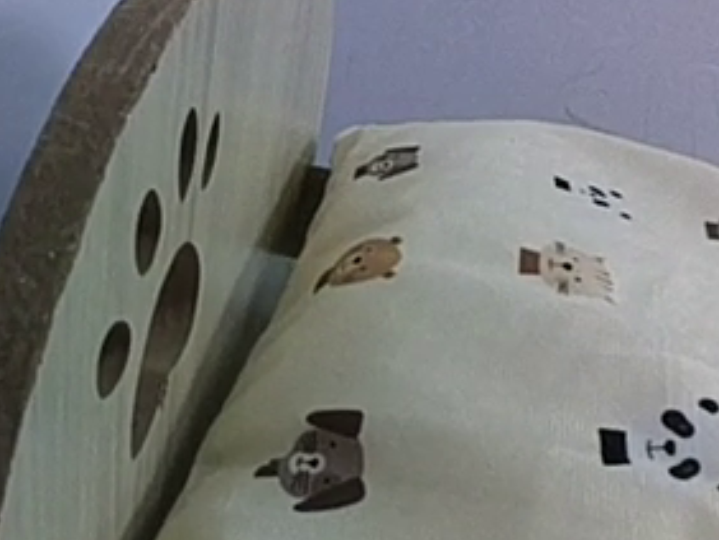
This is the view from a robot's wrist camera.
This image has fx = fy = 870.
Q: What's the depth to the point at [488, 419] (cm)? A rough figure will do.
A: 20 cm
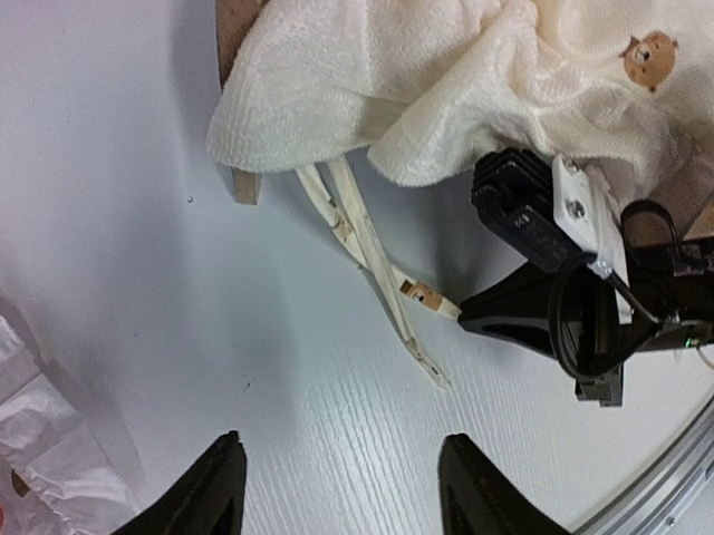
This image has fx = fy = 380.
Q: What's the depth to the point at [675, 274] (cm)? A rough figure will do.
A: 13 cm
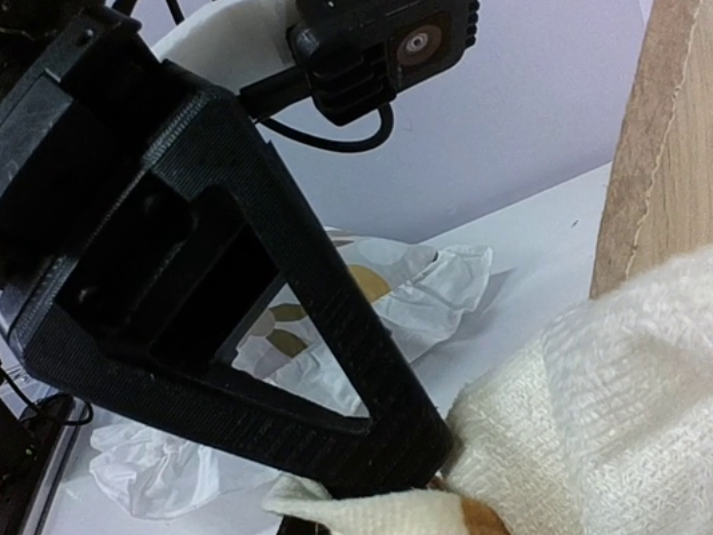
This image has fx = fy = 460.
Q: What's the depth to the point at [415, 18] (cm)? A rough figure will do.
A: 11 cm
